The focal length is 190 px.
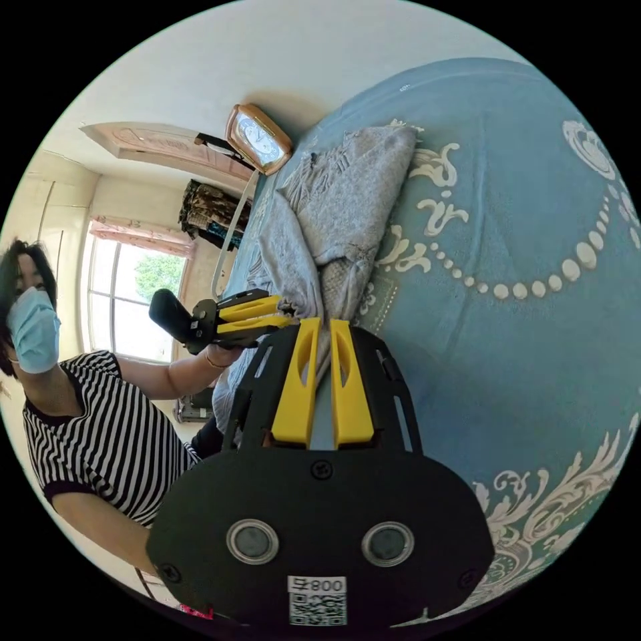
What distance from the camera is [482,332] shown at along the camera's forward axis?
4.08 inches

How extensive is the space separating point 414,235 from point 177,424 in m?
4.33

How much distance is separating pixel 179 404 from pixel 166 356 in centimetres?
102.8

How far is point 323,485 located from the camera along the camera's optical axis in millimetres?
41

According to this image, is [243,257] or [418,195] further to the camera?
[243,257]

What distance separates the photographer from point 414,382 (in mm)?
140

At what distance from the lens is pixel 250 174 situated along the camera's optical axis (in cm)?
134.5

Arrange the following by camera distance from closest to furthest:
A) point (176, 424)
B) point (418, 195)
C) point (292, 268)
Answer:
point (418, 195), point (292, 268), point (176, 424)

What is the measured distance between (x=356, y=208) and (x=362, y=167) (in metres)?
0.08

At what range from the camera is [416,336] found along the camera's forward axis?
0.482ft

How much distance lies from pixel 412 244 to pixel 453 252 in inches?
1.74

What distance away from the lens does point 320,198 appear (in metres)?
0.29

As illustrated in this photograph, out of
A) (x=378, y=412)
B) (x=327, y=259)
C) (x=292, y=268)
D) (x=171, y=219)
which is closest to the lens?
(x=378, y=412)

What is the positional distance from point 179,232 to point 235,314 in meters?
3.12

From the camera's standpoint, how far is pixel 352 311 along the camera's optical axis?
7.66 inches

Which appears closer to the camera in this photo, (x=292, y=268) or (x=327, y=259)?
(x=327, y=259)

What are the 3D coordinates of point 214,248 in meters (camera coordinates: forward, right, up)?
(2.542, -1.719, 1.227)

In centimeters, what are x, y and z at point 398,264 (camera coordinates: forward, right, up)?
(17.2, 7.7, 6.1)

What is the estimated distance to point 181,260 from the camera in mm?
2439

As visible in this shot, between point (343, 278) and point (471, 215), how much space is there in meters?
0.15

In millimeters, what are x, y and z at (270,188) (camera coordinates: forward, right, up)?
(733, -248, 654)

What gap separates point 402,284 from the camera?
166mm

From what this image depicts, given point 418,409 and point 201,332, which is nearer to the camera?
point 418,409
